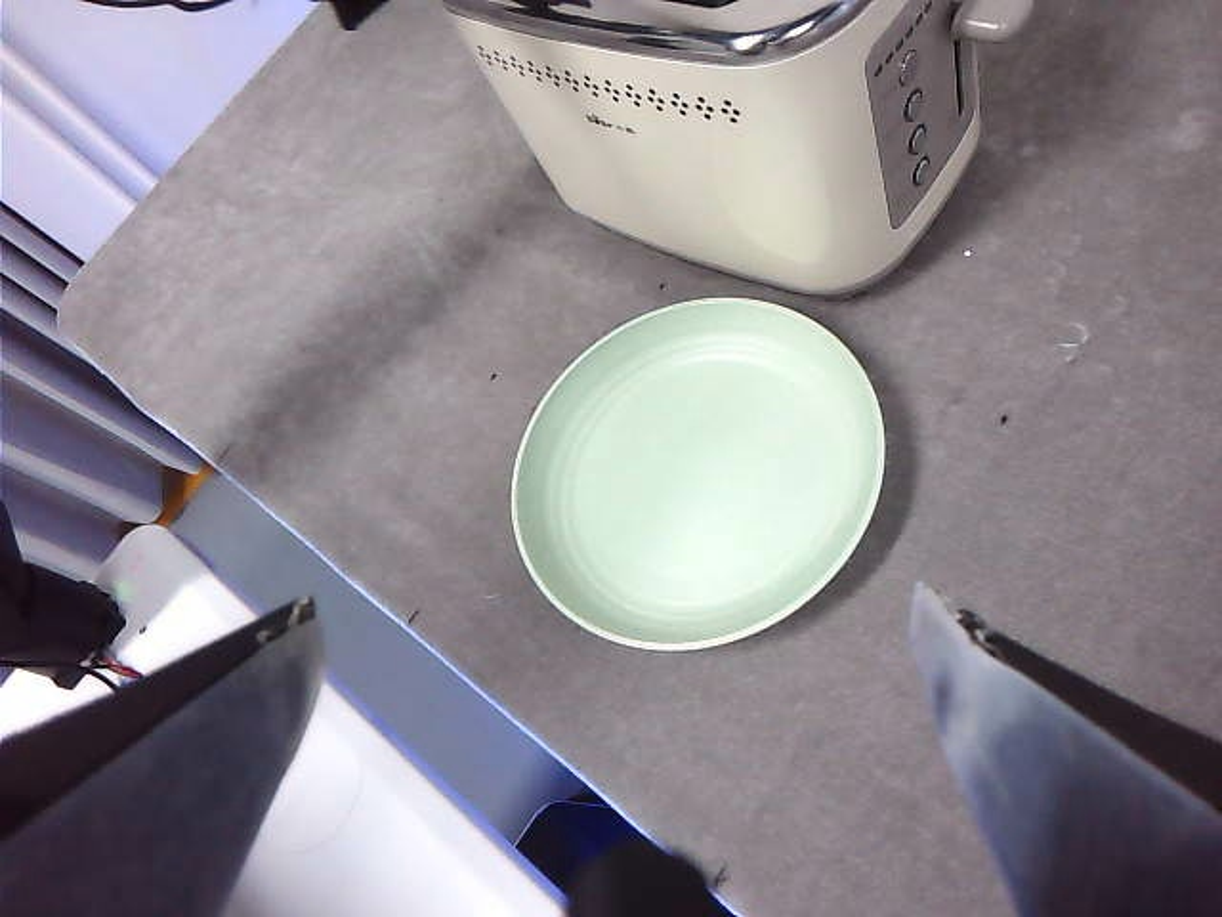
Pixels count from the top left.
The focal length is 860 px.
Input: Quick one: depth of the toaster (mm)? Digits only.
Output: 369
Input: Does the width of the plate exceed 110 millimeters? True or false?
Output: true
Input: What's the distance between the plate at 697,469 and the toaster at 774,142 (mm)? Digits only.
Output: 168
